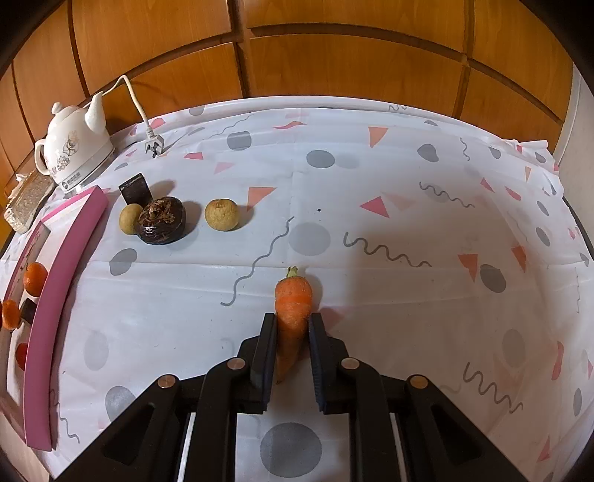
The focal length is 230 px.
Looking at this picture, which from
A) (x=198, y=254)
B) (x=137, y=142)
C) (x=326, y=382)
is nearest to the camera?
(x=326, y=382)

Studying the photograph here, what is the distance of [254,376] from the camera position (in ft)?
0.240

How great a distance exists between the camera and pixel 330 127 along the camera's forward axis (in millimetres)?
235

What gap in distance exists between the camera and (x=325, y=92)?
30.6cm

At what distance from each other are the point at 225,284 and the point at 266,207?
0.254ft

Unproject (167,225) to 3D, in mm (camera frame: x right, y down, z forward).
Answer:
(-97, -26, 158)

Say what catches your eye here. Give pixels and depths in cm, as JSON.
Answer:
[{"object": "carrot", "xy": [291, 315], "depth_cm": 11.5}, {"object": "patterned tablecloth", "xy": [408, 315], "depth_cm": 12.6}, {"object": "dark cut block", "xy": [134, 189], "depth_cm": 17.5}]

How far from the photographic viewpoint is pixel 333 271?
0.488 ft

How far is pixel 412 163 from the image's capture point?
222 mm

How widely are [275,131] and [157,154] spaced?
19.8cm

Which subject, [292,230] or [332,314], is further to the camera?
[292,230]

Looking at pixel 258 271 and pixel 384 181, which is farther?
pixel 384 181

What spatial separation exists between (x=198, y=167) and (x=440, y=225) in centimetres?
25.9

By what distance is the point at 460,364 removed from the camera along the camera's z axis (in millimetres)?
101

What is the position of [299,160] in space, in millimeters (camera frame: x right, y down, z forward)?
(8, -104, 228)

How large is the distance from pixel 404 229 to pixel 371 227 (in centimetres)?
2.9

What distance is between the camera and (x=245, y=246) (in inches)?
6.45

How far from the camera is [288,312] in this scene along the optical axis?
0.381ft
